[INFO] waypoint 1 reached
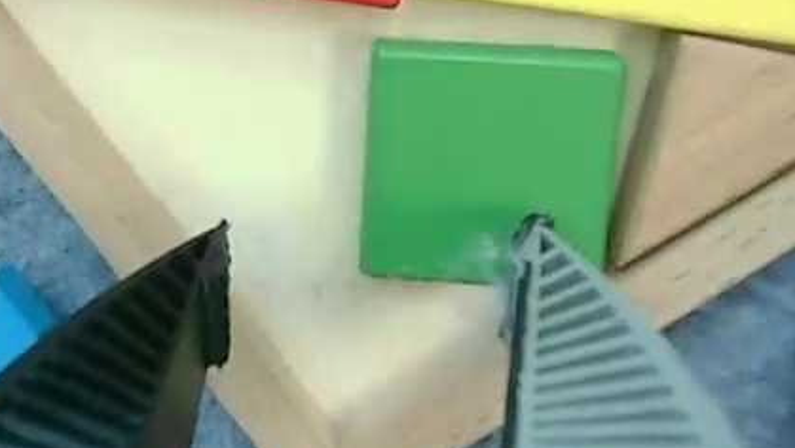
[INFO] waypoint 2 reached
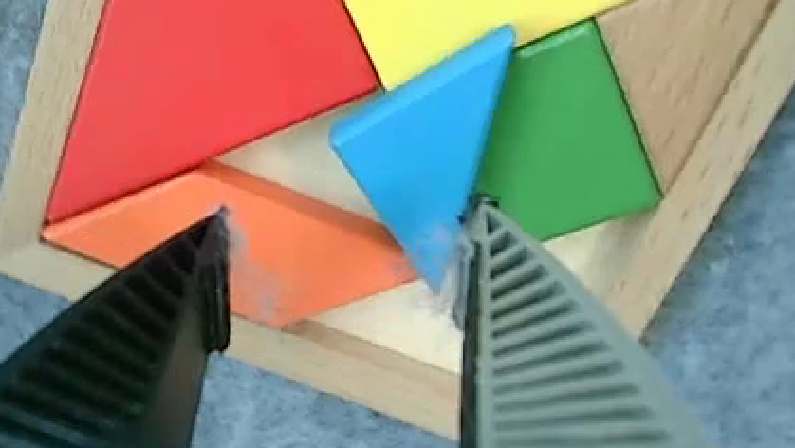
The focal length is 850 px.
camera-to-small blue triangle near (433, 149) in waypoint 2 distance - 5.3 inches
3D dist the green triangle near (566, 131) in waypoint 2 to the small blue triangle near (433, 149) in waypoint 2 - 0.9 inches
